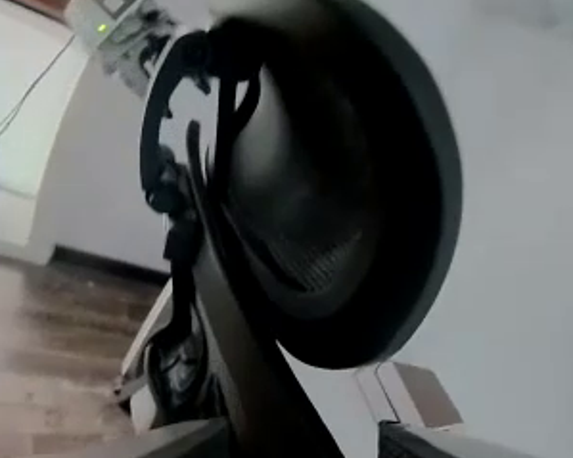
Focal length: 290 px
Prompt: Pixel <68, 290> is how far from the camera?
[a] 111.1 cm [b] 31.3 cm [c] 59.0 cm
Response: [a]

Prompt: Find the depth of pixel <414, 10>.
[a] 104.4 cm [b] 70.6 cm
Response: [a]

Prompt: From the camera's point of view, is pixel <56, 246> or pixel <472, 418> farther away?
[a] pixel <56, 246> [b] pixel <472, 418>
Response: [a]

Prompt: how far away is pixel <506, 192> from pixel <102, 370>
[a] 310.5 cm [b] 162.3 cm
Response: [b]

